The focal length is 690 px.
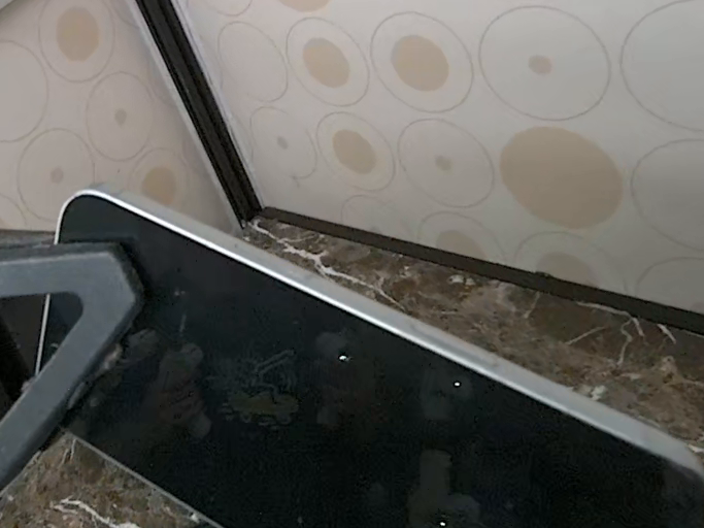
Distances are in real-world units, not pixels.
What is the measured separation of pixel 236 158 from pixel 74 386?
813mm

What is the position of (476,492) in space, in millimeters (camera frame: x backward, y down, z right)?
(-154, 43, 23)

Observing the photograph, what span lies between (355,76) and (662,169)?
0.930 ft

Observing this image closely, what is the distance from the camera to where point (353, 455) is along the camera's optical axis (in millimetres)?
160

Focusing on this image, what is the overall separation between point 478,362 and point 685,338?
56.7 centimetres

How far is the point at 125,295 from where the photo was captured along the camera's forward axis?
160 millimetres

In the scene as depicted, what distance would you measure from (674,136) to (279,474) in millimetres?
531

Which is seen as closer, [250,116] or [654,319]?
[654,319]

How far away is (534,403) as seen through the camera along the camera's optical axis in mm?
147

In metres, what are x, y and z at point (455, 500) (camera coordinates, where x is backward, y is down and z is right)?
(-0.155, 0.045, 0.019)

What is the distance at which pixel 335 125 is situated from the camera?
2.651ft

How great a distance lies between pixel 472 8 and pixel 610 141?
0.153 meters

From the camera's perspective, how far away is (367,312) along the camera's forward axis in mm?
152

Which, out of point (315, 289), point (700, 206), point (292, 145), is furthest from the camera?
point (292, 145)

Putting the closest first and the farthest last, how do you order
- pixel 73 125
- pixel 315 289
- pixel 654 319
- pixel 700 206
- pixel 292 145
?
pixel 315 289 → pixel 700 206 → pixel 654 319 → pixel 73 125 → pixel 292 145

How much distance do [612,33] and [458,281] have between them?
282 mm

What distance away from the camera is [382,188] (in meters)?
0.836

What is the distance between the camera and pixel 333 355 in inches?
6.12

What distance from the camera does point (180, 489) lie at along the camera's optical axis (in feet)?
0.571

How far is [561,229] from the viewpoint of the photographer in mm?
732

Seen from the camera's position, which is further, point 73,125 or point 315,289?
point 73,125

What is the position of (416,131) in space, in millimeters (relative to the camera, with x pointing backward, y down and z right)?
(-747, -129, 60)

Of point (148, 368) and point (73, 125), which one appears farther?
point (73, 125)
